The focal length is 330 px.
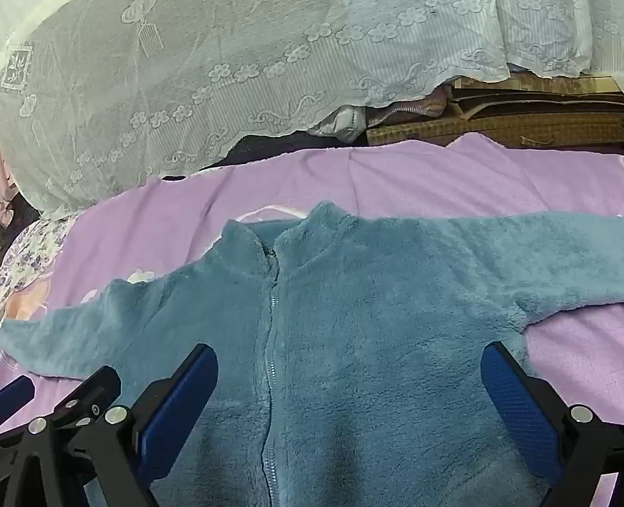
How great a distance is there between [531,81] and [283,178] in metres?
0.503

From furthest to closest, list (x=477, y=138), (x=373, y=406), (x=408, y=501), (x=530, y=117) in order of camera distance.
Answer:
(x=530, y=117) → (x=477, y=138) → (x=373, y=406) → (x=408, y=501)

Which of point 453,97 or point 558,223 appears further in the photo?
point 453,97

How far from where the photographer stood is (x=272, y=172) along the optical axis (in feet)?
1.648

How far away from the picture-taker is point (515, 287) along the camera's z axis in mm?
216

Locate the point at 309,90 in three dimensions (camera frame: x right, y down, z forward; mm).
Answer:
(-12, -314, 575)

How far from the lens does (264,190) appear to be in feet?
1.557

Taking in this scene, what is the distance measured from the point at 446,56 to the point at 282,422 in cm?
59.8

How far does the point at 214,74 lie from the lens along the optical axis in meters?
0.577

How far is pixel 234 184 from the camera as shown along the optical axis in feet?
1.702

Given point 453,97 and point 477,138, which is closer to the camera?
point 477,138

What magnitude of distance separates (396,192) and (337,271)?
134mm

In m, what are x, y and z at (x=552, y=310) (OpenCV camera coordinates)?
(0.175, 0.042, 0.188)

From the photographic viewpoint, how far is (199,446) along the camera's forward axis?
0.613 ft

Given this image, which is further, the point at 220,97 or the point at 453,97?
the point at 220,97

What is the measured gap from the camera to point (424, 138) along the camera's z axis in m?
0.561

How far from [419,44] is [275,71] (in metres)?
0.277

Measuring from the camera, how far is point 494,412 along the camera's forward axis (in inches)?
5.94

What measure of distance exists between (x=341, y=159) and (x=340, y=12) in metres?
0.299

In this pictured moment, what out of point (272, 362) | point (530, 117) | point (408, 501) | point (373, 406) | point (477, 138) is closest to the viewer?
point (408, 501)

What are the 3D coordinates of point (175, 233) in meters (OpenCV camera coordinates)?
(-0.204, -0.029, 0.455)

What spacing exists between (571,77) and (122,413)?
75.8cm

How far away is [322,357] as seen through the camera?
0.747 feet
